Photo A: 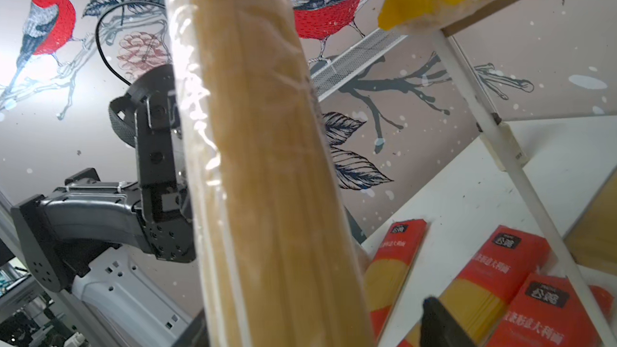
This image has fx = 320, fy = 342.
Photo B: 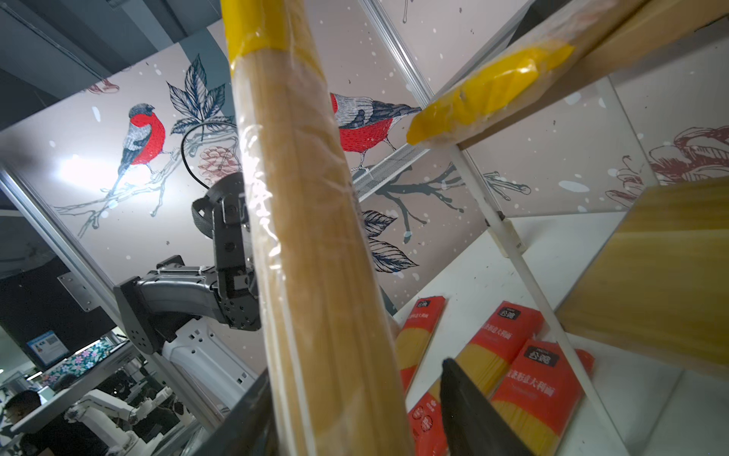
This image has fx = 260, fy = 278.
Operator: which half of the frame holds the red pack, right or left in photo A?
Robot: right
